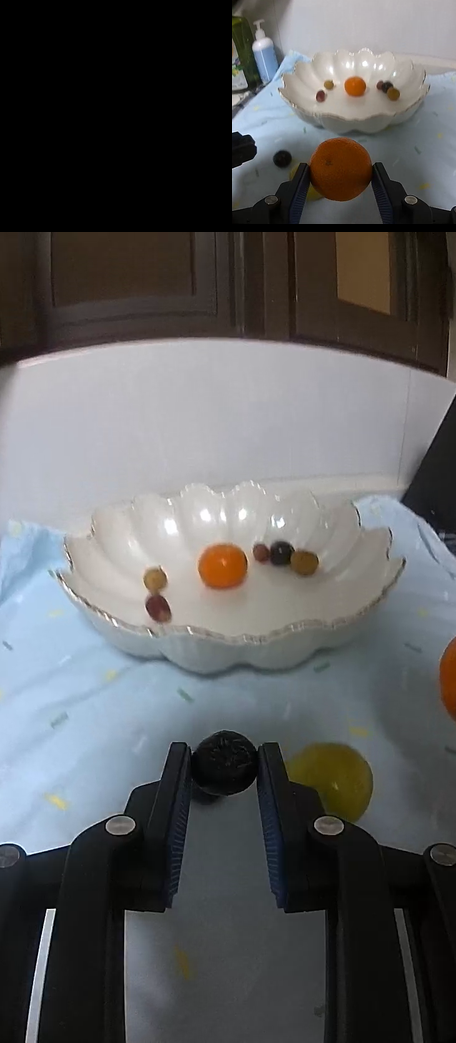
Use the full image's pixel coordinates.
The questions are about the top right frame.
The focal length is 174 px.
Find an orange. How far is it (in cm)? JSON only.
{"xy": [340, 169], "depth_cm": 10.4}
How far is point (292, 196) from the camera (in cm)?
7.7
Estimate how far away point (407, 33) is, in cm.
38.6
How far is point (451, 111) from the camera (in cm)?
31.2
